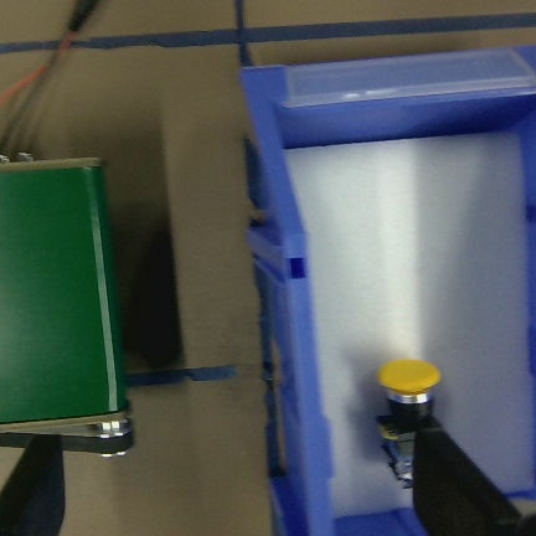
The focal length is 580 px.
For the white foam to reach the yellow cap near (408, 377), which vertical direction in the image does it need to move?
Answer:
Down
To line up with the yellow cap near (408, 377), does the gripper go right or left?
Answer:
Right
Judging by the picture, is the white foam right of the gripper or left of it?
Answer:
Right
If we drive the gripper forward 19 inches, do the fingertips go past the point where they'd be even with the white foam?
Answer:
Yep
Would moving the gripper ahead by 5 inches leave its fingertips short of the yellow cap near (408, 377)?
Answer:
Yep
